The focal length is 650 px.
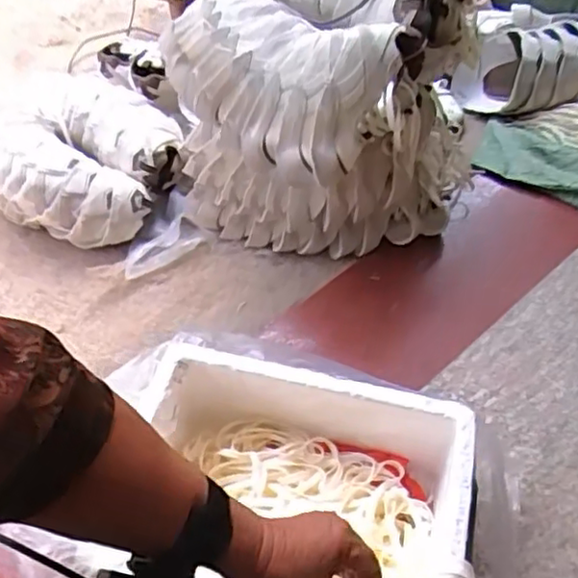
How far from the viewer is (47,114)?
1252mm

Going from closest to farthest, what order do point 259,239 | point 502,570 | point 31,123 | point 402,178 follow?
point 502,570
point 402,178
point 259,239
point 31,123

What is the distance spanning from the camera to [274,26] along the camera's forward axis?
0.86 m

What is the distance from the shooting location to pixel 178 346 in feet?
2.36

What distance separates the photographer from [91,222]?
106.3cm

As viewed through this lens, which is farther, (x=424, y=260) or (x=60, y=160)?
(x=60, y=160)

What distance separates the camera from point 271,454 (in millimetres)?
735

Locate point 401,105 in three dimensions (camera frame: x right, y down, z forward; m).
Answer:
(0.144, -0.236, 0.839)

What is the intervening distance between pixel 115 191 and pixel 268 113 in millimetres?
329

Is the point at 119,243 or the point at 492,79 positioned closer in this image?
the point at 119,243

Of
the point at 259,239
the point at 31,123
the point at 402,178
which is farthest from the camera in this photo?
the point at 31,123

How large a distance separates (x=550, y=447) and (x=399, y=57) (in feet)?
1.72

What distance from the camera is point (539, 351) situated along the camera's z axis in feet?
2.94

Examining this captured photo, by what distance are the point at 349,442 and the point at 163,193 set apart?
2.049 ft

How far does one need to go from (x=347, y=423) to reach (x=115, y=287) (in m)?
0.51

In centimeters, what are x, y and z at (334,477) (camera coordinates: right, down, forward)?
(5.0, 20.8, 71.6)

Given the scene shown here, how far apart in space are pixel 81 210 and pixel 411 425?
65.0 cm

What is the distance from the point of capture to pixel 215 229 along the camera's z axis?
1.11 meters

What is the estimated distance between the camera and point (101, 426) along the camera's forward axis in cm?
35.7

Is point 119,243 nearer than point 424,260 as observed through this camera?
No

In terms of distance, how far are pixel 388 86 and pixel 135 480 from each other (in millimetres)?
596

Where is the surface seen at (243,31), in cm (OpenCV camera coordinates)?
(-6.2, -35.3, 89.1)

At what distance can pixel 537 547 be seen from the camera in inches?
29.02
